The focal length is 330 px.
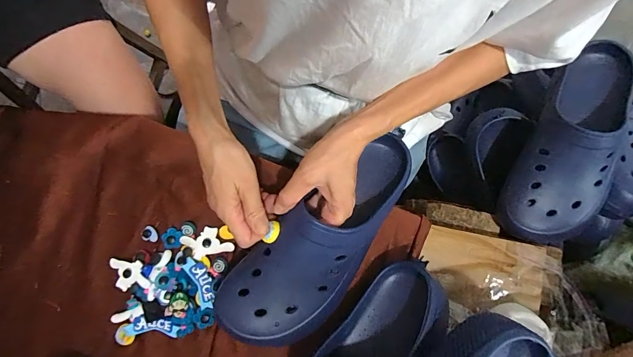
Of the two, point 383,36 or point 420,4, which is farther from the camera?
point 383,36

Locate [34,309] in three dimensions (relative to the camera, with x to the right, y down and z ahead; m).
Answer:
(-0.349, 0.162, 0.414)

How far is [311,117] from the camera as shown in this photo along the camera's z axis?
0.446 m

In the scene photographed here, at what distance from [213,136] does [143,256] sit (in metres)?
0.202

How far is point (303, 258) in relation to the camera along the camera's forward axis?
0.343 m

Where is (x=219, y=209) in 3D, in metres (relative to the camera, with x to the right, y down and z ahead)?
(-0.097, 0.031, 0.336)

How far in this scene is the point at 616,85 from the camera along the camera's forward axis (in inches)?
16.46

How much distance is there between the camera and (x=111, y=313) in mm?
408

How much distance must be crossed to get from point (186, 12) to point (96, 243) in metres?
0.299

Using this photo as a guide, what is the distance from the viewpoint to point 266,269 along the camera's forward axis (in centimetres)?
34.6

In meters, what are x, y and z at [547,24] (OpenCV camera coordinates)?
(0.186, -0.124, 0.270)

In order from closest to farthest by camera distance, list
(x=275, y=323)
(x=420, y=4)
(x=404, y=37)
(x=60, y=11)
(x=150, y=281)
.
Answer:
(x=420, y=4) → (x=404, y=37) → (x=275, y=323) → (x=150, y=281) → (x=60, y=11)

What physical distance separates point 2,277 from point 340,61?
1.627 feet

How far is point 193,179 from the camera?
43.1cm

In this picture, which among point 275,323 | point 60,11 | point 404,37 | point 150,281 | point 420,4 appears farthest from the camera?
point 60,11

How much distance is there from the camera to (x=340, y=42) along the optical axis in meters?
0.266

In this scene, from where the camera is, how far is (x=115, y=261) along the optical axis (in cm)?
41.5

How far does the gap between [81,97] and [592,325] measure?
2.604 feet

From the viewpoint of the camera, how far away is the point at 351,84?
0.326 meters

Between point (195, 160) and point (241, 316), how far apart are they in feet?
0.674

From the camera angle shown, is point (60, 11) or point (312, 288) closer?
point (312, 288)

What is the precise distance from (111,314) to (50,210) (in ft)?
0.501

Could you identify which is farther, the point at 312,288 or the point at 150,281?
the point at 150,281
